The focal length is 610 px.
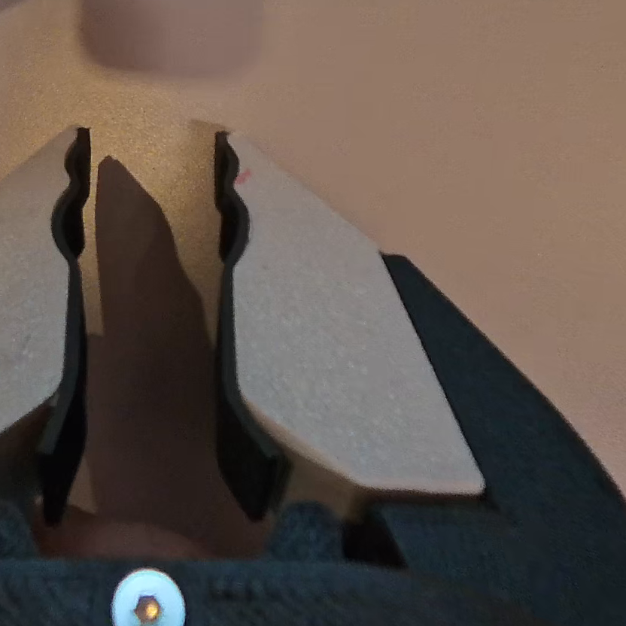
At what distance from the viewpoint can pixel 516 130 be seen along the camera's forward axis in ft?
0.500

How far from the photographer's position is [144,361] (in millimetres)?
147

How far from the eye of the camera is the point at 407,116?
0.152 m

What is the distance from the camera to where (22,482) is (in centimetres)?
6.9

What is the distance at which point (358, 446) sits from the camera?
0.245ft

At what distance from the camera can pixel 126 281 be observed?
0.148 meters

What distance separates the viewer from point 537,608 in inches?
2.63
